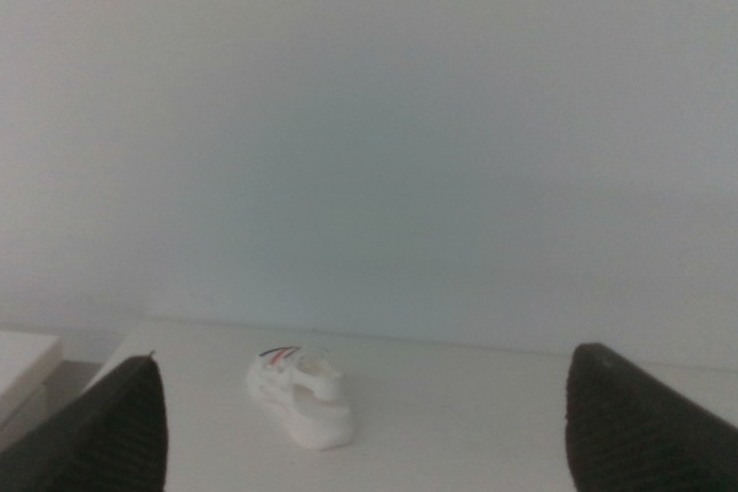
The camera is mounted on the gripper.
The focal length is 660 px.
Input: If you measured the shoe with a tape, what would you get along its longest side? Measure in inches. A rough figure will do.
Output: 4
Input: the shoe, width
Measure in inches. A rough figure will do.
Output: 2
